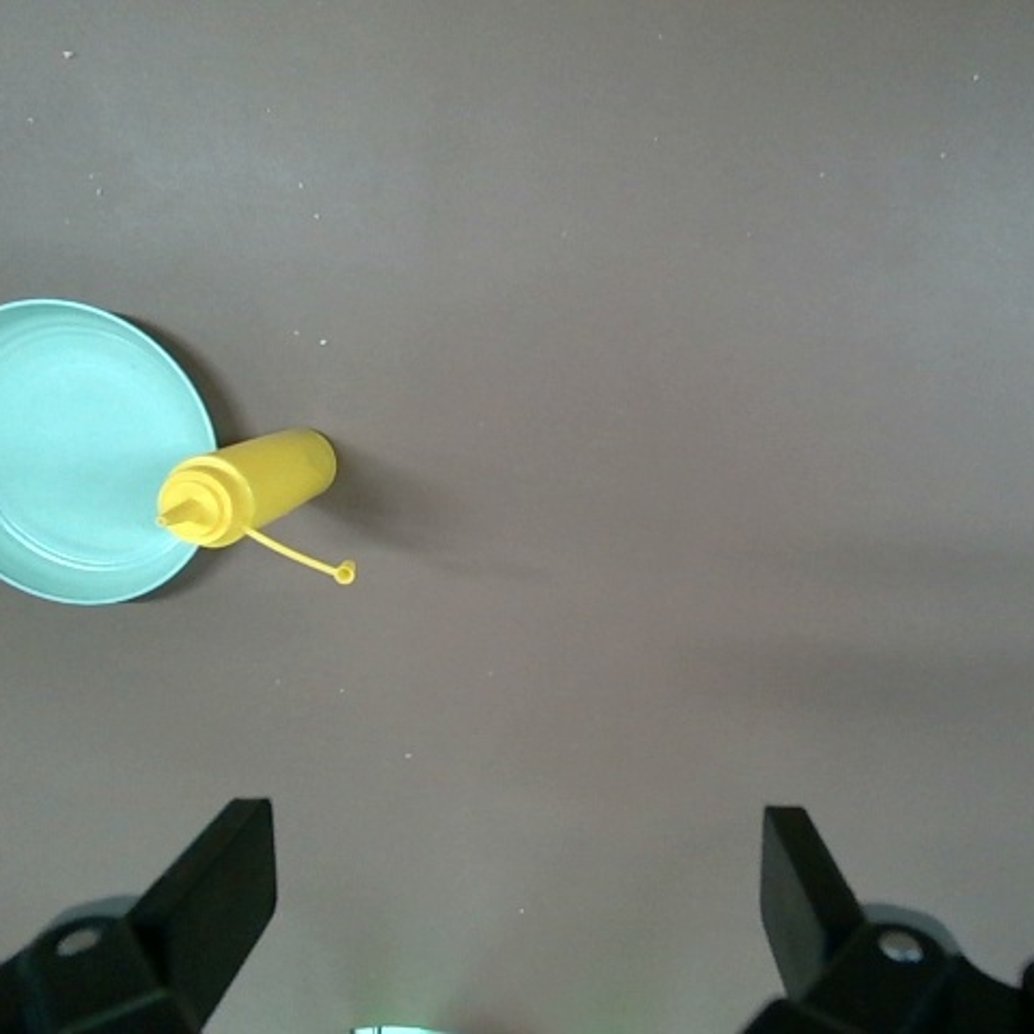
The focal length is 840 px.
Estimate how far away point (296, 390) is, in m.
0.543
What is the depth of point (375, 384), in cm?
54.0
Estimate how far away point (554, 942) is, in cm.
63.1
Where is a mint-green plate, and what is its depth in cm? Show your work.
Position in the image: (54, 418)
Endpoints: (33, 594), (87, 306)
Size in the image = sqrt((87 - 33)^2 + (594 - 306)^2) = 293 px
Physical size ≈ 19.8 cm
Depth = focal length * physical size / size in the image = 840 * 19.8 / 293 = 56.8 cm
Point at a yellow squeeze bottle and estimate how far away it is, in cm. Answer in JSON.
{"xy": [218, 496], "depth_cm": 40.9}
